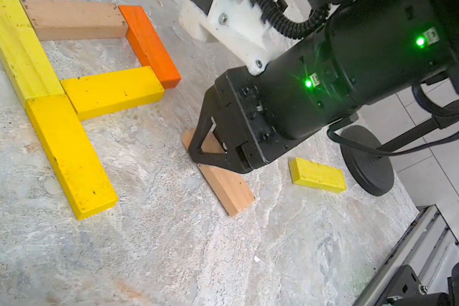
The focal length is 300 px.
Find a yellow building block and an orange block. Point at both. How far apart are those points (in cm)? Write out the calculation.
Yellow building block: at (23, 57), depth ~ 23.2 cm
Orange block: at (152, 53), depth ~ 30.6 cm
Gap in the image plane ~ 8.8 cm
Depth gap = 30.6 - 23.2 = 7.4 cm
Total distance = sqrt(gap in the image plane**2 + depth gap**2) = sqrt(8.8**2 + 7.4**2) = 11.5 cm
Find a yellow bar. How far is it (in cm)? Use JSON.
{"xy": [317, 175], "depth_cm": 38.4}
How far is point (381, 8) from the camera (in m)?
0.160
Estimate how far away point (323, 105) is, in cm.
20.3
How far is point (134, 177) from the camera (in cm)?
25.7
